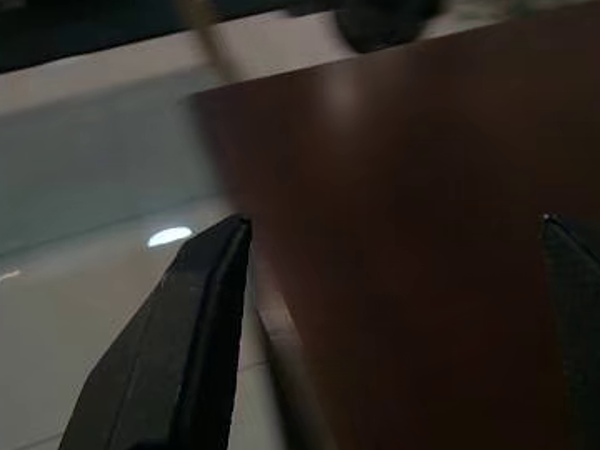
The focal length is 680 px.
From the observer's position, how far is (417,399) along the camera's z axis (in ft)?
0.887

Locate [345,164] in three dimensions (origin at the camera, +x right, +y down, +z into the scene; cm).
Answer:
(2.8, -3.7, 40.1)

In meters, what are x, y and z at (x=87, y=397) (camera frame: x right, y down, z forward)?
(-0.023, 0.019, 0.078)

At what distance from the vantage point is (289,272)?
0.337 metres

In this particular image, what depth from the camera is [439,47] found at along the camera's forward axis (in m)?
0.517

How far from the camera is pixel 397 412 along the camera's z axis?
26.7 cm

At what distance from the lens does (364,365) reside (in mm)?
287

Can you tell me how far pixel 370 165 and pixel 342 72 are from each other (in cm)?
12.9

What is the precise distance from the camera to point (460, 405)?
264 mm

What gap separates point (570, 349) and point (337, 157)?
0.313 m

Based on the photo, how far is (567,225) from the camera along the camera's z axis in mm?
107

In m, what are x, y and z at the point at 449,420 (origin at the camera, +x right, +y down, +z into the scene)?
(0.056, 0.073, 0.260)

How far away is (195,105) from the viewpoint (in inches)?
19.04

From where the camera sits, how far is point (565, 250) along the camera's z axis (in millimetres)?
102

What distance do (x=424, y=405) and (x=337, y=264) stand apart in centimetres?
9.1

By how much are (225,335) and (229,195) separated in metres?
0.306

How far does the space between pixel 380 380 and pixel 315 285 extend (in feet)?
0.209
